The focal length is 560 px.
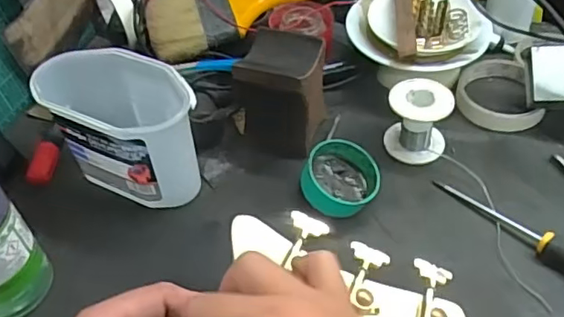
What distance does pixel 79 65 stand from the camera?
18.60 inches

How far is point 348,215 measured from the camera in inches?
17.31

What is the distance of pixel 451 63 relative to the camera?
0.505 meters

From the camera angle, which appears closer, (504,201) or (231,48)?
(504,201)

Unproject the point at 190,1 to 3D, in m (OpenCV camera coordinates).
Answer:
(-0.096, -0.165, 0.591)

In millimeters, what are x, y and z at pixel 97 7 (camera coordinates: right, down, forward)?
(-215, -175, 650)

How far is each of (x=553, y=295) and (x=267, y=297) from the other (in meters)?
0.243

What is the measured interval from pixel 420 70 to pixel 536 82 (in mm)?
101

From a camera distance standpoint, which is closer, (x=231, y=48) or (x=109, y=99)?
(x=109, y=99)

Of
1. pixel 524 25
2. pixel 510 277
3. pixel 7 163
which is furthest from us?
pixel 524 25

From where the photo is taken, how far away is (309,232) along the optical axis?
37.7cm

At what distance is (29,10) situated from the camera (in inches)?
21.38

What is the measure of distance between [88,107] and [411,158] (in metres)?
0.290

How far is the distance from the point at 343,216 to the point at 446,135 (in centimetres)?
14.5

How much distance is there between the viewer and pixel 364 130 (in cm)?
52.6

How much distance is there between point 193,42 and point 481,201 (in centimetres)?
30.8

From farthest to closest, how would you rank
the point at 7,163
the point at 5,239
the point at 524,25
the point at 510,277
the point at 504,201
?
the point at 524,25 → the point at 7,163 → the point at 504,201 → the point at 510,277 → the point at 5,239

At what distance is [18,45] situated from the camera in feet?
1.782

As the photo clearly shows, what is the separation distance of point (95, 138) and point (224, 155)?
11.9 cm

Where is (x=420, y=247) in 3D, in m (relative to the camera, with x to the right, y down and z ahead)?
(0.106, 0.068, 0.429)

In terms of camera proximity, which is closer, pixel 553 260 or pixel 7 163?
pixel 553 260

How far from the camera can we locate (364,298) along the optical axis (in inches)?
14.01

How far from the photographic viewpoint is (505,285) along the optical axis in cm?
40.9
